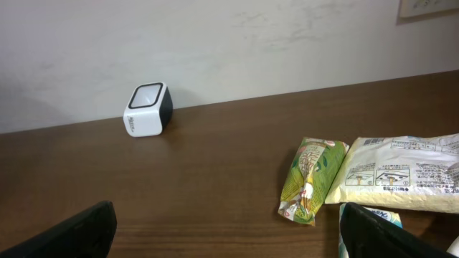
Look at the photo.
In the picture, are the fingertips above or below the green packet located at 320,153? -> Below.
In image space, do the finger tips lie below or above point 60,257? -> Above.
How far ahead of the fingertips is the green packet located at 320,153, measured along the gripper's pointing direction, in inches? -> 7.4 inches.
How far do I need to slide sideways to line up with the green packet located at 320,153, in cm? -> 11.9 centimetres right.
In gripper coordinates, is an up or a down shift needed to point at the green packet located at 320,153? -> Down.
